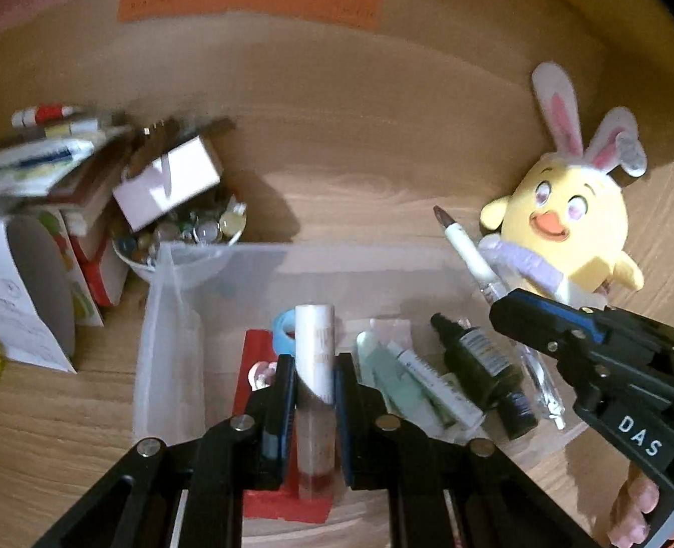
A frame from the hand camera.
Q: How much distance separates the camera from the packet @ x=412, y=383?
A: 17.8 centimeters
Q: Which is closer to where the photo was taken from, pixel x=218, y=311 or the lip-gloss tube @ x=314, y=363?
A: the lip-gloss tube @ x=314, y=363
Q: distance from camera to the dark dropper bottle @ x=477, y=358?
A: 18.5 centimeters
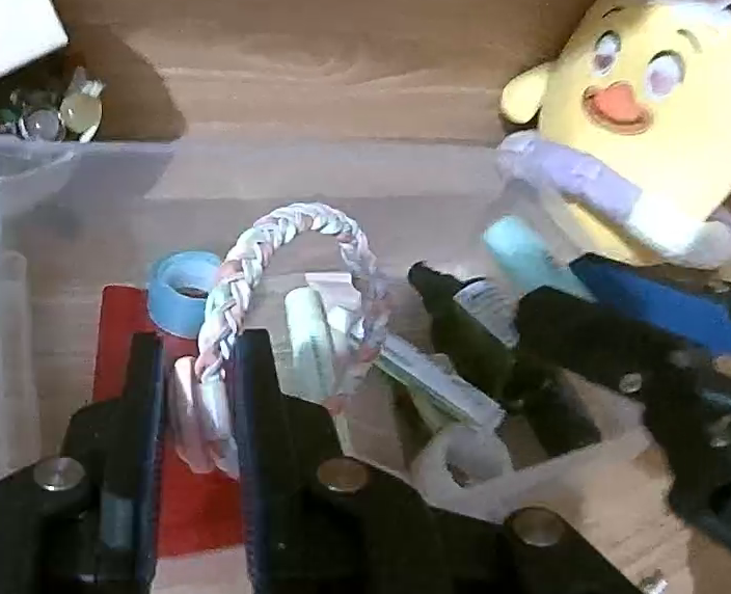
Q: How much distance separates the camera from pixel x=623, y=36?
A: 33.8 centimeters
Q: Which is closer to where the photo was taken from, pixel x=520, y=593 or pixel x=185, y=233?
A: pixel x=520, y=593
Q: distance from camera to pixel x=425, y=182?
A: 30.1 centimeters
